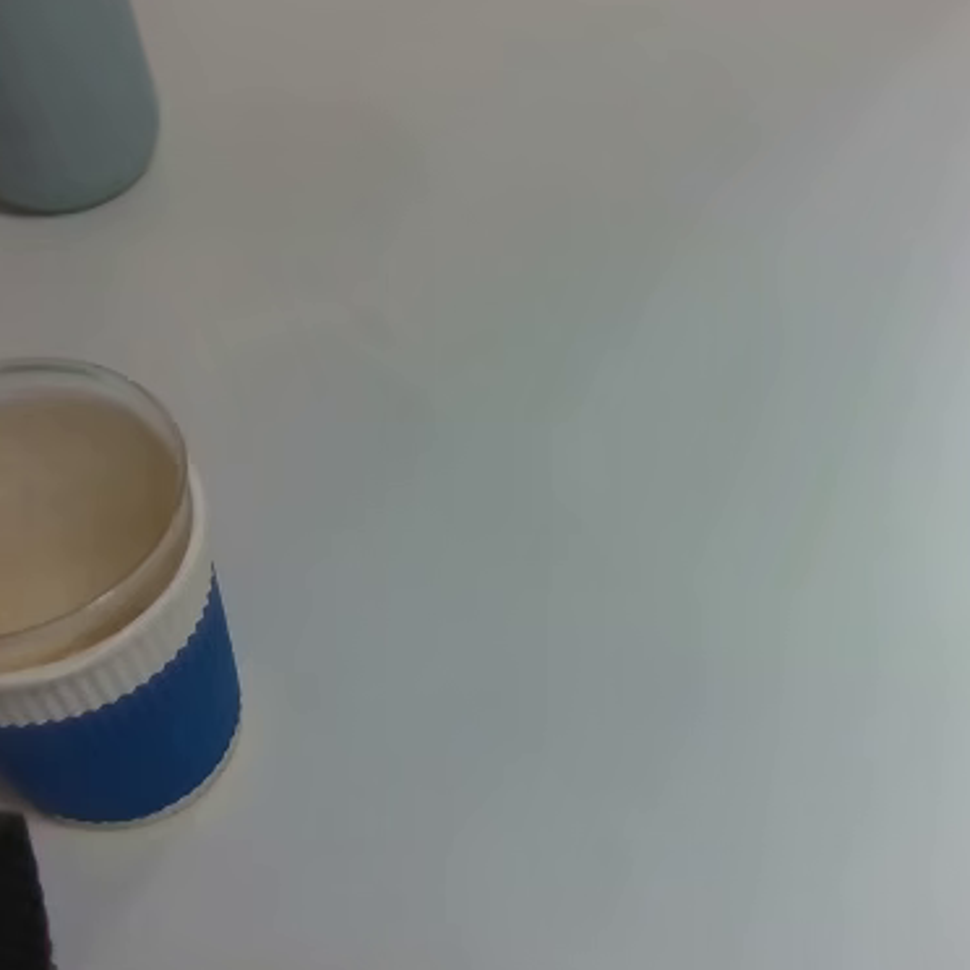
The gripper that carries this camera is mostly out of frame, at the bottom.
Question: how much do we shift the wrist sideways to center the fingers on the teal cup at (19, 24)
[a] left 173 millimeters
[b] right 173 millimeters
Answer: [a]

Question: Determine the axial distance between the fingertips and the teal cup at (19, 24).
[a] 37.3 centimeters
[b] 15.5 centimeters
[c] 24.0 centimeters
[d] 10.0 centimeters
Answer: [a]

